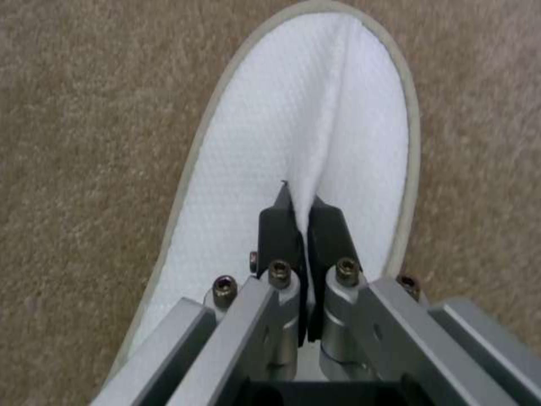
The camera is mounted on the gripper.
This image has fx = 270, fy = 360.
Query: is the surface at (140,100) closer than 0.4 metres to the camera
Return a boolean.
Result: True
Query: is the surface at (131,45) closer than 0.4 metres to the camera
Return a boolean.
Result: True
Query: is the surface at (476,70) closer than 0.1 metres to the camera
Return a boolean.
Result: False
Query: is the surface at (376,164) closer than 0.2 metres to the camera
Return a boolean.
Result: True
Query: is the surface at (416,189) closer than 0.074 metres to the camera
Return a boolean.
Result: False
Query: is the surface at (329,264) closer than 0.2 metres to the camera
Return a boolean.
Result: True
Query: From this vantage point, how far off is the surface at (446,65)? Round it.
Result: 0.16 metres
